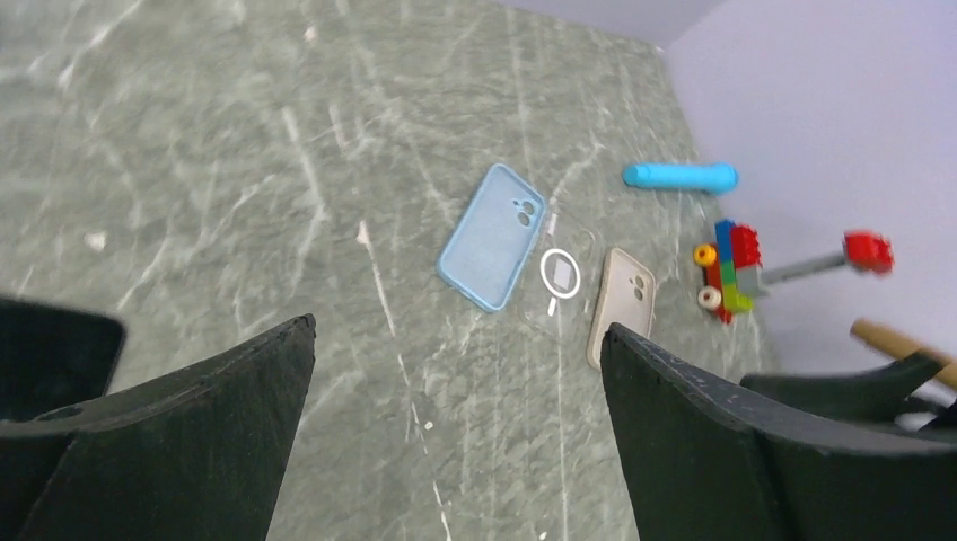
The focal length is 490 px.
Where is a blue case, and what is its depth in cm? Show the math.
Position in the image: (483, 258)
Endpoints: (460, 218), (527, 256)
Span in pixels = √((527 − 460)² + (256 − 218)²) = 77 px
Actual span ≈ 8.0 cm
Depth = focal length × actual span ÷ span in pixels = 490 × 8.0 ÷ 77 = 50.9 cm
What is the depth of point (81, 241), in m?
0.297
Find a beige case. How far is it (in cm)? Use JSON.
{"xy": [626, 298], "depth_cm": 56.2}
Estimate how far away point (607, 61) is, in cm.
70.7
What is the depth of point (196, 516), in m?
0.087
